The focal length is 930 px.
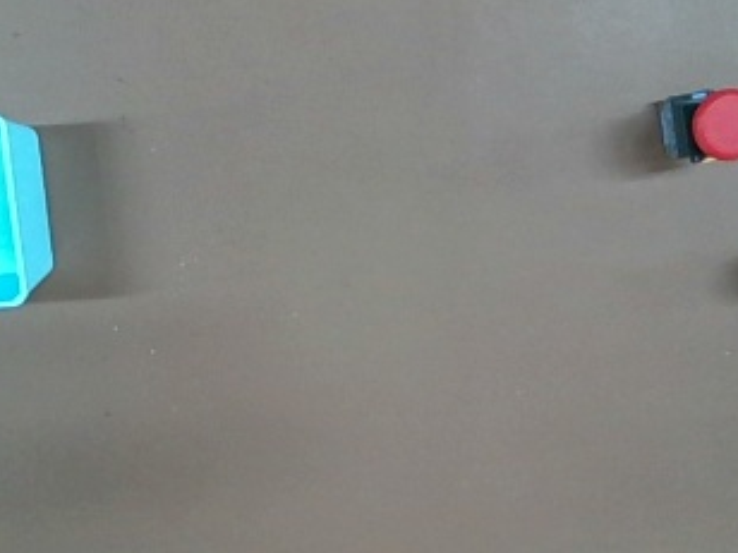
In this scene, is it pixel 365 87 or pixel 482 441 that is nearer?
pixel 365 87

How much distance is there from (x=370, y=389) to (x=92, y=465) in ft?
0.625

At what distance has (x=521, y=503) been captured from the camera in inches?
24.30

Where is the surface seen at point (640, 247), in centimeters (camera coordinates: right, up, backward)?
(17.1, 1.8, -58.9)

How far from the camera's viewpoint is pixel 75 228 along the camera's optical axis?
583mm

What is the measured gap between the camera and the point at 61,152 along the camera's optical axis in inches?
22.64

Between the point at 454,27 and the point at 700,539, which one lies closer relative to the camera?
the point at 454,27

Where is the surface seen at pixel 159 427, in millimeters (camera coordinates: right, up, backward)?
(-137, -98, -606)

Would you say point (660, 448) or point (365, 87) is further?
point (660, 448)

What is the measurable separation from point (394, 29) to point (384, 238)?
0.128m

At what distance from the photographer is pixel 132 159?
1.892 ft

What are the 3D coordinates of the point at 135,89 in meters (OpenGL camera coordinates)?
(-0.145, 0.116, -0.570)

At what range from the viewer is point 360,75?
0.569m

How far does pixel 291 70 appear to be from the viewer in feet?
1.864

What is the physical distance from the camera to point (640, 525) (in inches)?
24.42

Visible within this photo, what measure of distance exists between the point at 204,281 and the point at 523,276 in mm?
202

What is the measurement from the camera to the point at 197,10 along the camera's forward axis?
56.2 centimetres

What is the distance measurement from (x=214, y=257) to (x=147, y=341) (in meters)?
0.070

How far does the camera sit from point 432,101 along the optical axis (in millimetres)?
572

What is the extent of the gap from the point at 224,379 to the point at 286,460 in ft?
0.223

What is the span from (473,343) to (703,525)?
19.9 centimetres
